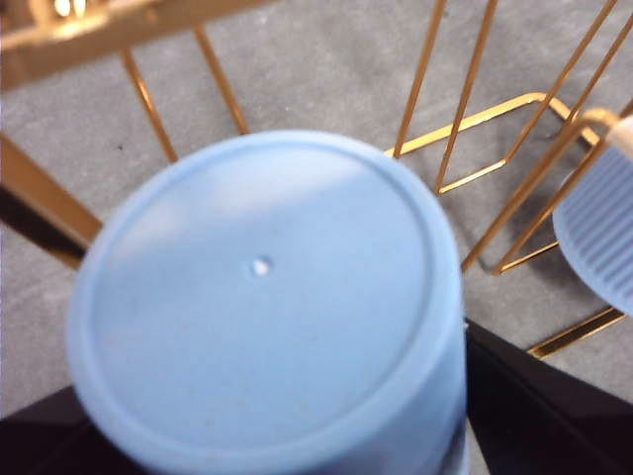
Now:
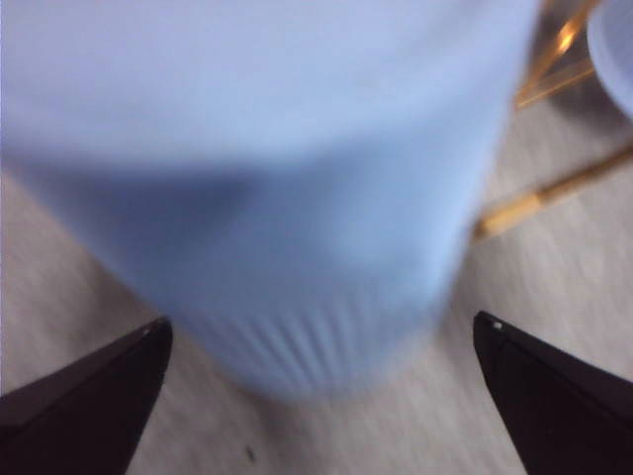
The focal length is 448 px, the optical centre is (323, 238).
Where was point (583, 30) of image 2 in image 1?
[555, 209]
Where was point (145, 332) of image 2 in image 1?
on the gripper
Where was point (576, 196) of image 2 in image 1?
[563, 358]
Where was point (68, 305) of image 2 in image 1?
hidden
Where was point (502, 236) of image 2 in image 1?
hidden
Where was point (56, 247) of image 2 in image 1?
hidden
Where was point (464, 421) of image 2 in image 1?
out of view
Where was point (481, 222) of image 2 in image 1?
hidden
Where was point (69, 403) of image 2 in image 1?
on the gripper
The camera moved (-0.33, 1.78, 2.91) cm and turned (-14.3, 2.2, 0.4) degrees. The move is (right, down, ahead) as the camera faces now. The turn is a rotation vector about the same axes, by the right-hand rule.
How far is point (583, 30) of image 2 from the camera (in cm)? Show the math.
Same point in image 1: (555, 209)
Lens distortion: small
Without the rotation = (555, 209) rotated by (14.3, -2.2, -0.4) degrees = (544, 92)
Parallax in y = 92 − 30 = 62 px
Pixels from centre = 92 − 238 = -146 px
Depth = (focal length × move down − pixels from centre × move ahead) / parallax = (448 × 1.78 − (-146) × 2.91) / 62 = (797.44 − (-424.86)) / 62 = 1222.3 / 62 = 19.7 cm
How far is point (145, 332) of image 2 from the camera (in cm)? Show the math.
Same point in image 1: it moves with the camera, so can't triangulate
Depth by eye ≈ 11.7 cm
